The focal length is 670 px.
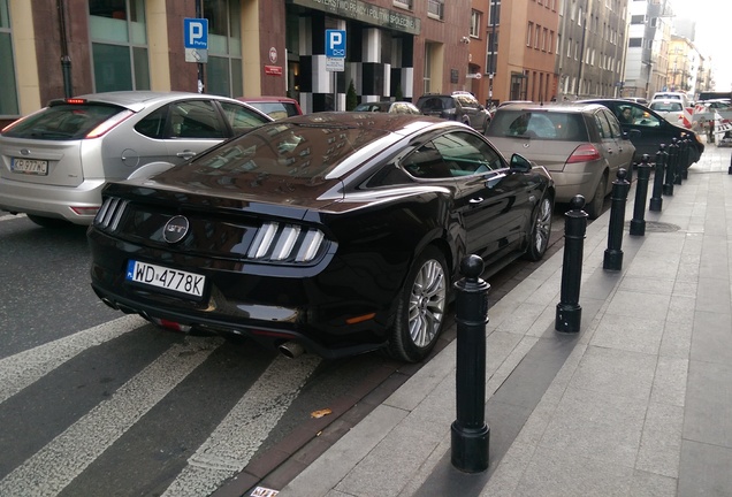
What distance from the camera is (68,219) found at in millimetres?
6516

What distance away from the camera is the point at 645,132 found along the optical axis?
49.4 feet

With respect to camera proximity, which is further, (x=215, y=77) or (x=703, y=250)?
(x=215, y=77)

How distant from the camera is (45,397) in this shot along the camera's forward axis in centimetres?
370

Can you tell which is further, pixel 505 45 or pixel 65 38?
pixel 505 45

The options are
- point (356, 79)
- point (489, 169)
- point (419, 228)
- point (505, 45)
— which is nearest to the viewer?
point (419, 228)

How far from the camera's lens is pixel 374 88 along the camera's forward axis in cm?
3102

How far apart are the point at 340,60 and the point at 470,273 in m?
16.1

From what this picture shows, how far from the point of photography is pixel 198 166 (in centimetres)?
439

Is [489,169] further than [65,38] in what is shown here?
No

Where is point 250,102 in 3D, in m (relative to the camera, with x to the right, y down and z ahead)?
(-1.97, -2.48, 11.40)

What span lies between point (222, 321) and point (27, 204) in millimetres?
4213

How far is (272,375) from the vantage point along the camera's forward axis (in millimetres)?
4109

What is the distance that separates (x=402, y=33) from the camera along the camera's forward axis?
110 feet

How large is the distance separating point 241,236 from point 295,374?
1.11m

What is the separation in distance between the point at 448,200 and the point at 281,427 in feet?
6.11

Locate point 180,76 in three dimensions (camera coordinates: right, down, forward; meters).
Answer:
(-5.20, -4.81, 18.73)

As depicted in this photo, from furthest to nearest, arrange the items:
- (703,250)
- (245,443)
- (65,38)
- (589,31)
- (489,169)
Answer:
(589,31) > (65,38) > (703,250) > (489,169) > (245,443)

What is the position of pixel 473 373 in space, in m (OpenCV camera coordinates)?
(0.47, 0.55, 2.94)

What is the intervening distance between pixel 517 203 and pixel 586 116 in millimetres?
4347

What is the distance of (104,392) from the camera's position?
12.4 feet

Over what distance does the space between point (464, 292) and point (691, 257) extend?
17.1ft

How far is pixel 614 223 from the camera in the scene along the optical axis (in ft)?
21.0
